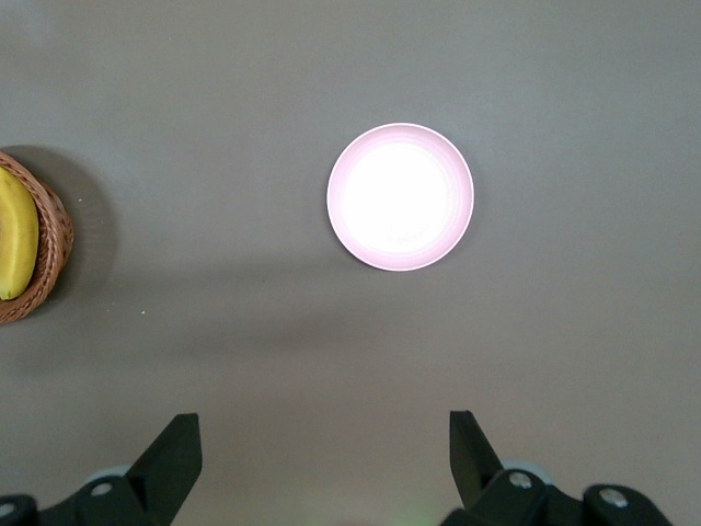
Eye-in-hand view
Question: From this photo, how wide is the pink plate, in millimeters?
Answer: 196 mm

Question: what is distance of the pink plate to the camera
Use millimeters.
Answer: 583 mm

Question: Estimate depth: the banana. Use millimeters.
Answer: 557 mm

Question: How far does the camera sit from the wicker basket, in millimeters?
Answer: 546 mm

